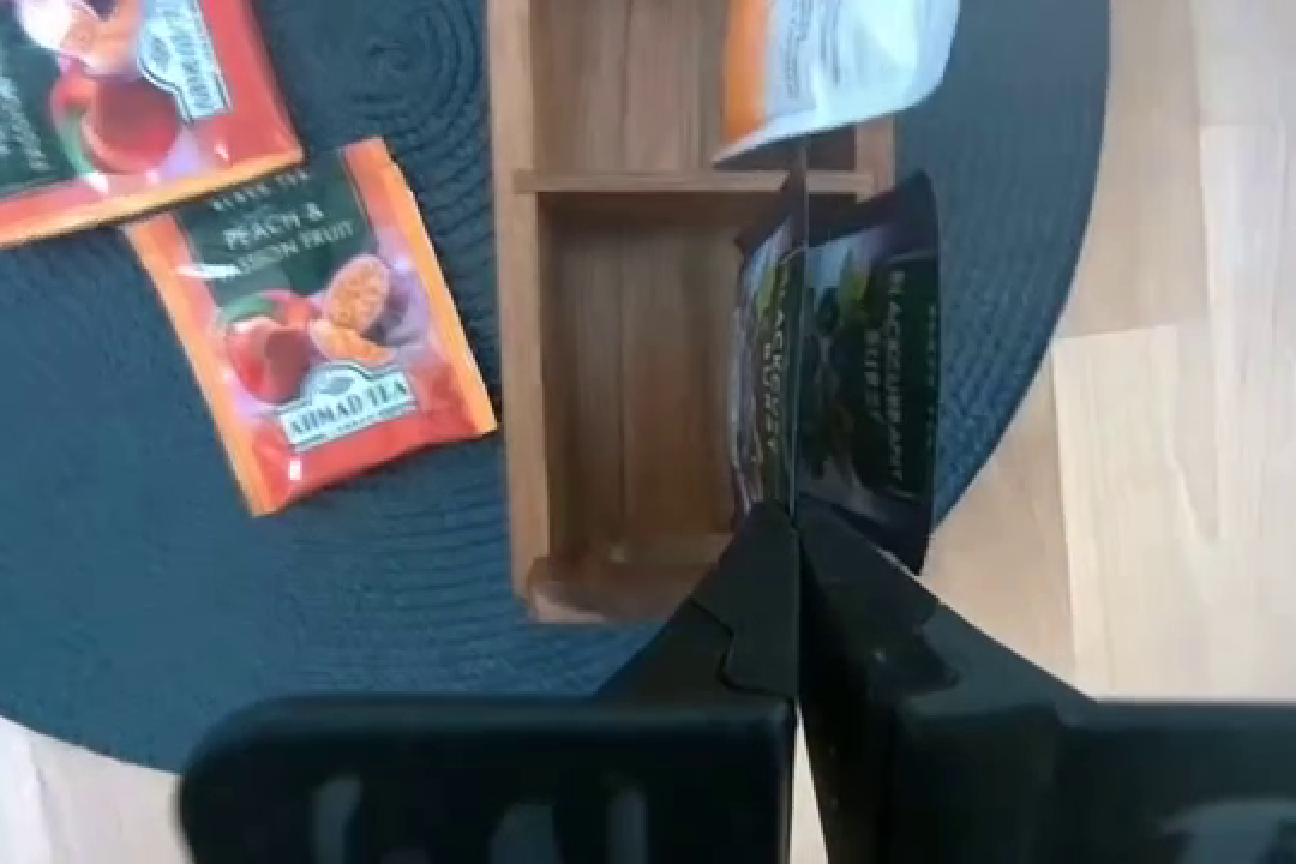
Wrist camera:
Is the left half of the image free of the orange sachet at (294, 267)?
No
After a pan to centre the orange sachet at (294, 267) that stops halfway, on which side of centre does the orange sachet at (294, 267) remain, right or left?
Left
